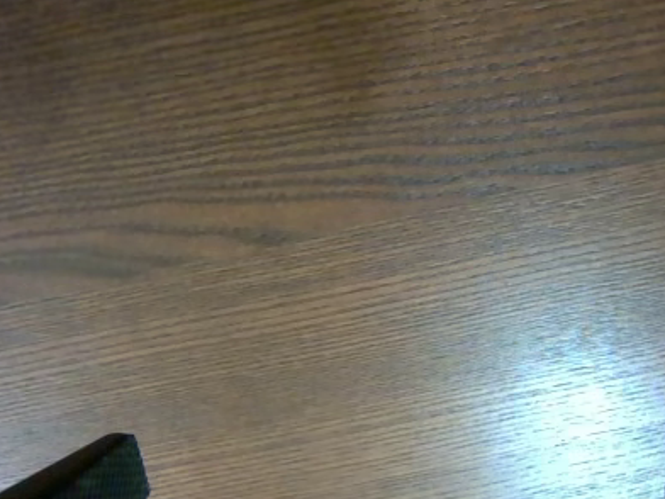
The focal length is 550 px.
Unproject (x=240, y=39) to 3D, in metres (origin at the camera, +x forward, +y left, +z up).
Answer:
(0.171, 0.027, 0.063)

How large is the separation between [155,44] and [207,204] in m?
0.050

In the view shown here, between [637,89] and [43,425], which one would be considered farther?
[43,425]

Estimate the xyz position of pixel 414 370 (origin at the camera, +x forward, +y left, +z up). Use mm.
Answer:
(195, -30, -44)

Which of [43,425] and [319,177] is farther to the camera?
[43,425]

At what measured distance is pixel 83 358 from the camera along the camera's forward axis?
0.662 ft

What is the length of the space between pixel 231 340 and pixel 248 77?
0.088m

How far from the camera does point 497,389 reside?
195 millimetres

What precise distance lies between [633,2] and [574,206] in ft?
0.213

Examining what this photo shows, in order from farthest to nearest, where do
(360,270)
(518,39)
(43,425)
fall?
(43,425), (360,270), (518,39)

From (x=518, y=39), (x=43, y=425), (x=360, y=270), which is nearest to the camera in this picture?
(x=518, y=39)

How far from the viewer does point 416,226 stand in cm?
18.2

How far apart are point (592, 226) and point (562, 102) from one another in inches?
1.69

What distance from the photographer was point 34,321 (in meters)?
0.199

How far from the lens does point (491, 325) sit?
0.189m

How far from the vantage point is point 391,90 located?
0.563 feet

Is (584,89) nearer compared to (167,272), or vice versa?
(584,89)

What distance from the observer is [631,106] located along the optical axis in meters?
0.167

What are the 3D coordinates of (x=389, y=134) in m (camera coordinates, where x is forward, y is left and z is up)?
(0.175, -0.018, 0.036)

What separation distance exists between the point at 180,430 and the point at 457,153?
139mm

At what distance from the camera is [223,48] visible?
6.78 inches

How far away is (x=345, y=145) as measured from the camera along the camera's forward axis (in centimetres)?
17.7

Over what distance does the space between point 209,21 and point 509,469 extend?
0.188 m
